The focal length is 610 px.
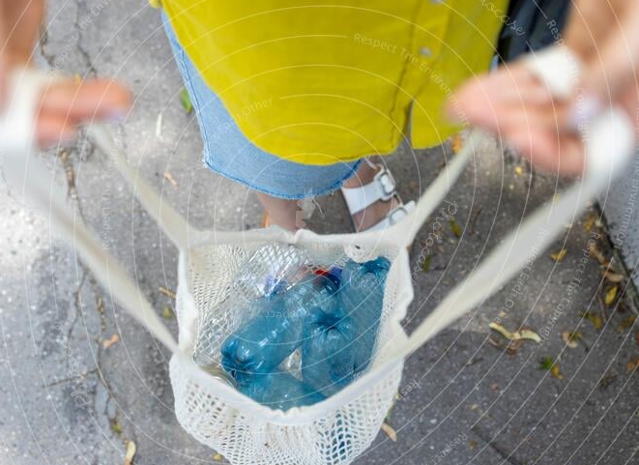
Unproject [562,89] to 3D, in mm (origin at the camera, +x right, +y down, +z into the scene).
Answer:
(126, -74, 321)

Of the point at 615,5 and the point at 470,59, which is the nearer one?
the point at 615,5

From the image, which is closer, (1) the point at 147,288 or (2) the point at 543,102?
(2) the point at 543,102

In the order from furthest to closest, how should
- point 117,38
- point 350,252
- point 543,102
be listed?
point 117,38
point 350,252
point 543,102

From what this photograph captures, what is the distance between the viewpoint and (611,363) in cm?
69

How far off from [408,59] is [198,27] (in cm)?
15

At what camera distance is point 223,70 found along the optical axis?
45 cm

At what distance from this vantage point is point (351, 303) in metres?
0.65

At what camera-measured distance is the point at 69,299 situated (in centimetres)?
71

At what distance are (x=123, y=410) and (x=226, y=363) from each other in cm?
17

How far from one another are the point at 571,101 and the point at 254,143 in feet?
0.91

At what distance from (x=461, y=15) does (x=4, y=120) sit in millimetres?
293

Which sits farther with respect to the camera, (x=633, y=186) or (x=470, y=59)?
(x=633, y=186)

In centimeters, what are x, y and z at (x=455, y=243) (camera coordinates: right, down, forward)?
(16, 1, 73)

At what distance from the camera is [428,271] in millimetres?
730

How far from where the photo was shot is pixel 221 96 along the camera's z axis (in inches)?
19.3

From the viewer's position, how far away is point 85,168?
0.72 m

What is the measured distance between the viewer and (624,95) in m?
0.33

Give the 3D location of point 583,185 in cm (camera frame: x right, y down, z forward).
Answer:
(24, -4, 55)

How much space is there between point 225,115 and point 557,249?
41cm

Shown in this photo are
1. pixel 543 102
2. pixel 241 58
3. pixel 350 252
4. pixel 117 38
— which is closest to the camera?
pixel 543 102

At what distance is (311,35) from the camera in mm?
410

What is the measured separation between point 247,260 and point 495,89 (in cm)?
38
